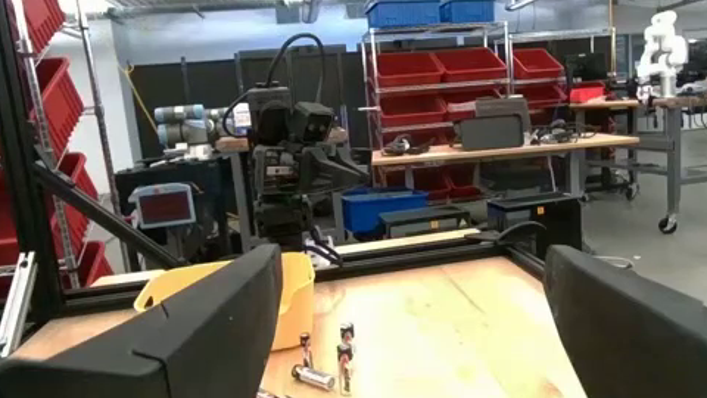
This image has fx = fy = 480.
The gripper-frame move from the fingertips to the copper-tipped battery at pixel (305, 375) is eighty millimetres left, three hundred four millimetres down and two hundred ninety-one millimetres forward.
